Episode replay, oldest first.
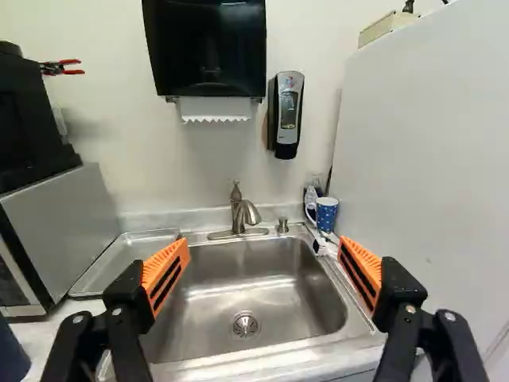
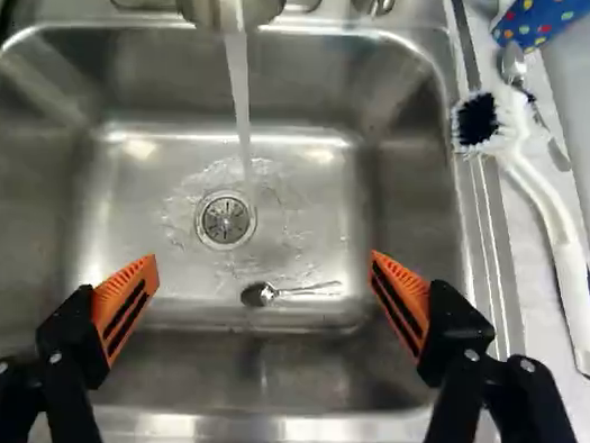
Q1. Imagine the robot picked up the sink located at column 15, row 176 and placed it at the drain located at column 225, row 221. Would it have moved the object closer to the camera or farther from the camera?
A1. farther

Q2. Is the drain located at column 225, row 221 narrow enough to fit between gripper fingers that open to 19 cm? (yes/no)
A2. yes

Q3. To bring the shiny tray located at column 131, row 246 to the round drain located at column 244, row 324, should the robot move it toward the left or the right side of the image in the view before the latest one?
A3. right

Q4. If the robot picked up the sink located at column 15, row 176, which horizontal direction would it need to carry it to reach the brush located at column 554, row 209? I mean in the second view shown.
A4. right

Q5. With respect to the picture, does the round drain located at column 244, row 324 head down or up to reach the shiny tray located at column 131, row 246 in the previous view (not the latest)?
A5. up

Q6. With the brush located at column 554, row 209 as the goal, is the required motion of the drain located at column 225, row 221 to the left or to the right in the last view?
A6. right

